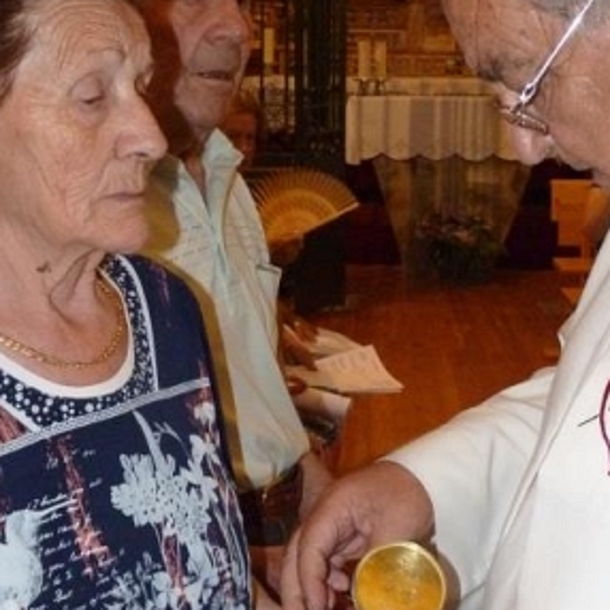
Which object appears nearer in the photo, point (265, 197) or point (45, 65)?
point (45, 65)

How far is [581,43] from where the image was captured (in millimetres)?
1519

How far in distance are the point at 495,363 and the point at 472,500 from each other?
6006 millimetres

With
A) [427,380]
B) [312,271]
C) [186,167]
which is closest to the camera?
[186,167]

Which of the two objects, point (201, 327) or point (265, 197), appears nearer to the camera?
point (201, 327)

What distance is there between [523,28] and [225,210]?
4.80 feet

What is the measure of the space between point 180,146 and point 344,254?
7.05 meters

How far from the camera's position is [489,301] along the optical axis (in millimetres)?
9779

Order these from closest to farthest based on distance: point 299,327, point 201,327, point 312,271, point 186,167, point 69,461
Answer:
point 69,461 < point 201,327 < point 186,167 < point 299,327 < point 312,271

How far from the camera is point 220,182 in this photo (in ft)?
9.66

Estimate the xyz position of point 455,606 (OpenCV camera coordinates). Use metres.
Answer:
(0.20, 0.39, 1.98)

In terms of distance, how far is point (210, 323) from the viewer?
280 cm

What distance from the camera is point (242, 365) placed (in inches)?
113

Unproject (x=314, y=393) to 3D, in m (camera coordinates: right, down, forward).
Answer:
(0.03, 0.24, 4.13)

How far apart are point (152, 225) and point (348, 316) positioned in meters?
6.52

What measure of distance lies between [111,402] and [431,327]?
23.7ft

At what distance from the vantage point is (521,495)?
1792 millimetres

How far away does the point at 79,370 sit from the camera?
1.82m

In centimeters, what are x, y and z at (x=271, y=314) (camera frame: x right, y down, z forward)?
(-7, 2, 306)

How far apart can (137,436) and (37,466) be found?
0.52 ft

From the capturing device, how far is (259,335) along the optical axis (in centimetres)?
293

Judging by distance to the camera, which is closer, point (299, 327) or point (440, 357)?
point (299, 327)

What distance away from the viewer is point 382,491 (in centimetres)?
200
